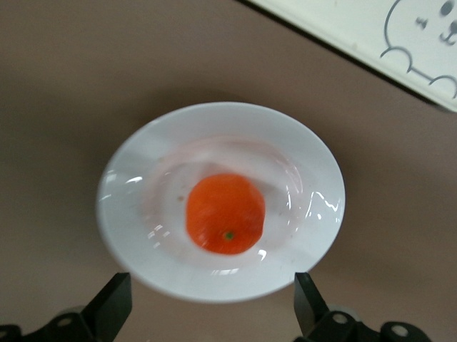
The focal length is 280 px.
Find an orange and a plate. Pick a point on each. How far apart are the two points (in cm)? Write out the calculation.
Orange: pixel (225, 214), depth: about 22.9 cm
Plate: pixel (142, 156), depth: about 23.5 cm
Gap across the image: about 8.5 cm
Depth gap = 23.5 - 22.9 = 0.6 cm
Straight-line distance = sqrt(gap across the image^2 + depth gap^2) = sqrt(8.5^2 + 0.6^2) = 8.5 cm
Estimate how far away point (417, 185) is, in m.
0.293
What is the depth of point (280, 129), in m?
0.229
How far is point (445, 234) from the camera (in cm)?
33.4
